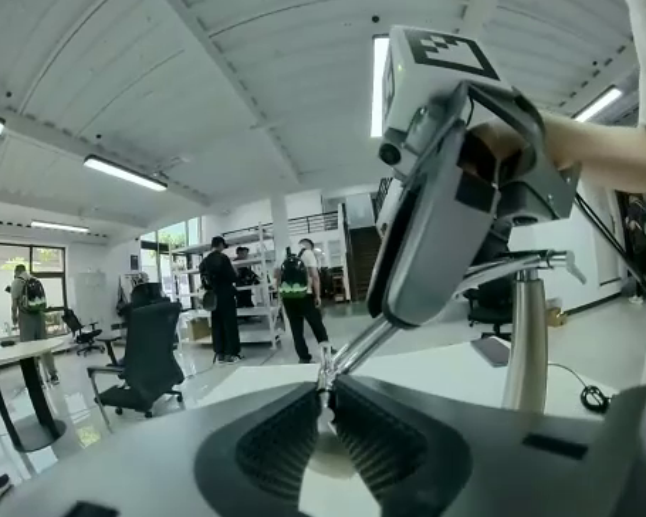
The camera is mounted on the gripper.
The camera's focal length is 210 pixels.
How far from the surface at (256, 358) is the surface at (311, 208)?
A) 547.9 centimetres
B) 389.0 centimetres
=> B) 389.0 centimetres
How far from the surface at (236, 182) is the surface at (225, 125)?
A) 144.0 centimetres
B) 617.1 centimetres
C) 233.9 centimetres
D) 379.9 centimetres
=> A) 144.0 centimetres
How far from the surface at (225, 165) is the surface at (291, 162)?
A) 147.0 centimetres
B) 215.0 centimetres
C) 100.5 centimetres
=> C) 100.5 centimetres
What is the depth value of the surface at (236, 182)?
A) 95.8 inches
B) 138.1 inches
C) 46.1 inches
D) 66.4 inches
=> B) 138.1 inches
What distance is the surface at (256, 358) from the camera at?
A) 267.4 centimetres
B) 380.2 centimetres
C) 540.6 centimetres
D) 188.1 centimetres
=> A) 267.4 centimetres
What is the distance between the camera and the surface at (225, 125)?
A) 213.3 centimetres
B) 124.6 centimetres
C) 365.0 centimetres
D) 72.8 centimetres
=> A) 213.3 centimetres
